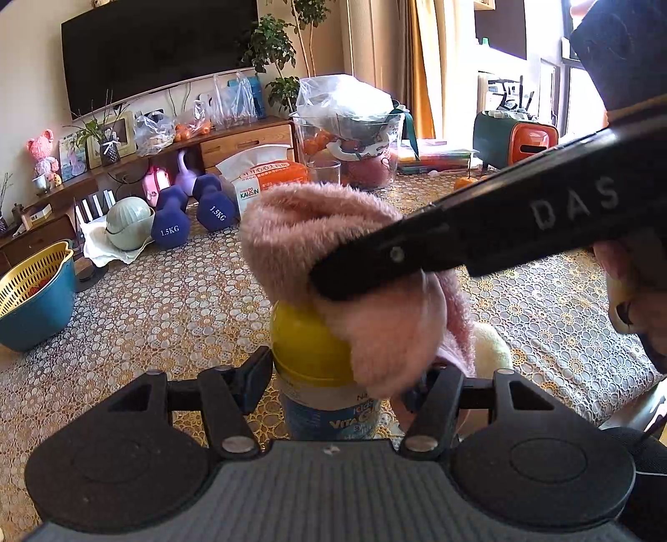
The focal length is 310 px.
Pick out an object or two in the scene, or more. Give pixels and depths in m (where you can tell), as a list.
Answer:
- lace-covered table (167,309)
- pink cloth (285,252): 0.099 m
- bottle (329,375): 0.115 m

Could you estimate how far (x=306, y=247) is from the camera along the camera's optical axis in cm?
9.9

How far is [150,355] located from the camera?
0.879 ft

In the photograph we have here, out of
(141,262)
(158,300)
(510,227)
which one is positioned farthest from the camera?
(141,262)

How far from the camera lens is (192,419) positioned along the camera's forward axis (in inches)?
8.37

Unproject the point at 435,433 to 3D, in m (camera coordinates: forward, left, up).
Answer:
(0.063, -0.024, -0.036)

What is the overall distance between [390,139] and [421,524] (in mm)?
581

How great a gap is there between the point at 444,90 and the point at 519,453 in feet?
5.945

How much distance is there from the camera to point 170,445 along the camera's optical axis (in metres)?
0.052

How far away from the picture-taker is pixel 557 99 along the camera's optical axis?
186.5 cm

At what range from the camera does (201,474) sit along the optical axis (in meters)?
0.045

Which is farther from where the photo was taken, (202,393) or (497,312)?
(497,312)

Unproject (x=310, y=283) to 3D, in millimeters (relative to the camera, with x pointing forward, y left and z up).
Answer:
(105, 7, -2)

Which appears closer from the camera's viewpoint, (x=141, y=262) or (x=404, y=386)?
(x=404, y=386)

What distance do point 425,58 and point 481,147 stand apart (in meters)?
1.030

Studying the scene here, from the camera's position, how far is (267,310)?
12.44 inches

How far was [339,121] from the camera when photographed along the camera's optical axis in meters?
0.474
